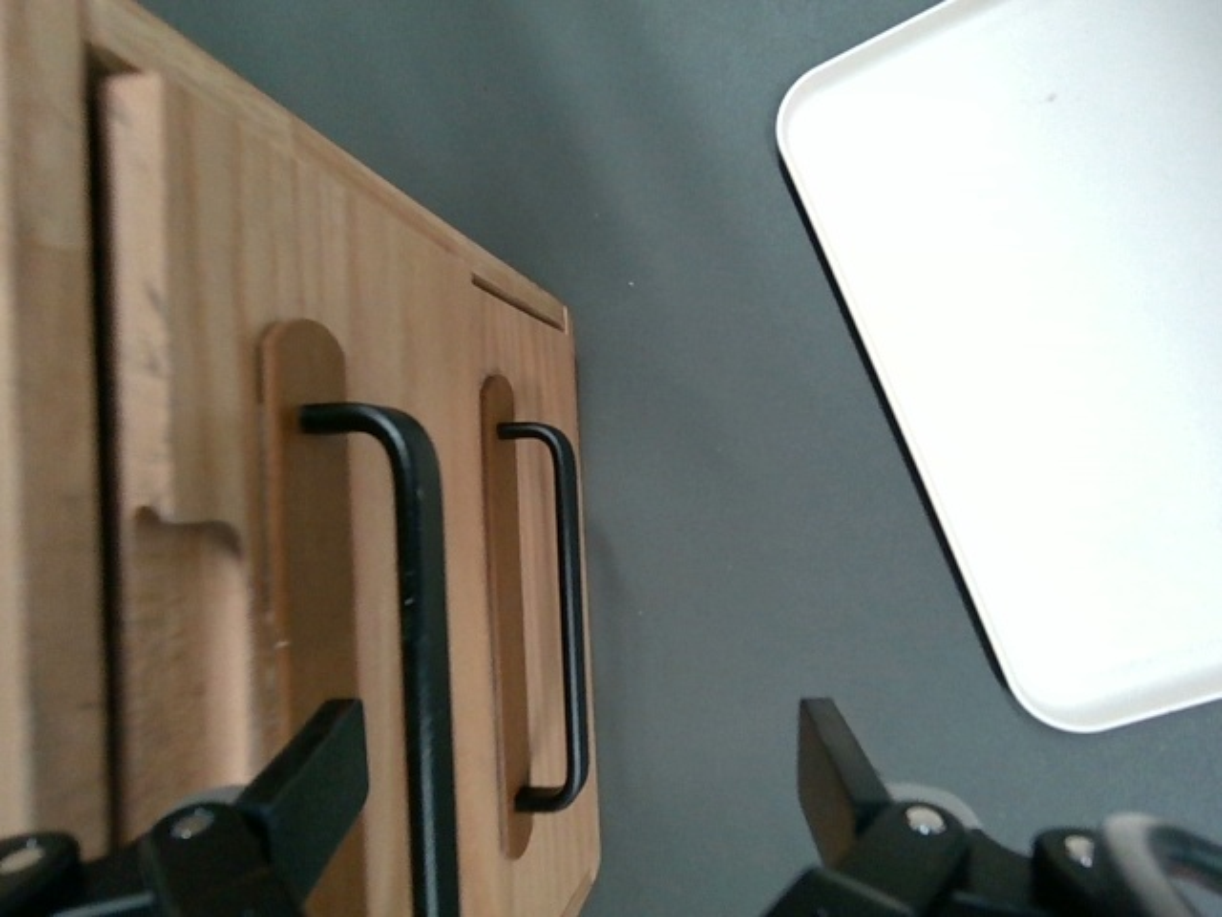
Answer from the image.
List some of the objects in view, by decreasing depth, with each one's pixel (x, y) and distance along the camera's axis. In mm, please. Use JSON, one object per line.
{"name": "white tray", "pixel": [1014, 207], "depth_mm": 380}
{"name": "wooden cabinet", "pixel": [165, 627], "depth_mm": 144}

